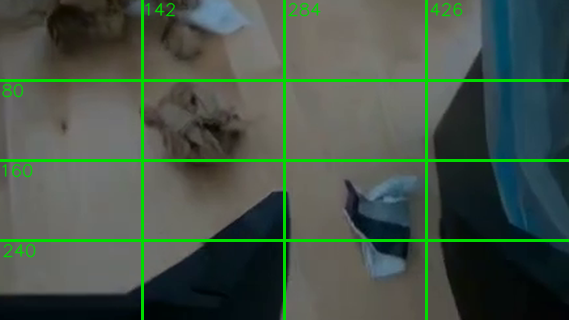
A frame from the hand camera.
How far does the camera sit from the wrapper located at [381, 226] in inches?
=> 12.2 inches
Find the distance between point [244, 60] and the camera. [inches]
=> 15.0 inches
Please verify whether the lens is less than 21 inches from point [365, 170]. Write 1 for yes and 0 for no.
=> 1
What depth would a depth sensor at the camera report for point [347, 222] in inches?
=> 12.5 inches
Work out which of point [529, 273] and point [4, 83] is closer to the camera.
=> Point [529, 273]
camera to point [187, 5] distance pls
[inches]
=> 15.0 inches
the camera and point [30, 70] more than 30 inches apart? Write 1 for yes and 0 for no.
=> 0
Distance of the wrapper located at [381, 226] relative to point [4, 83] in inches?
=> 12.8 inches
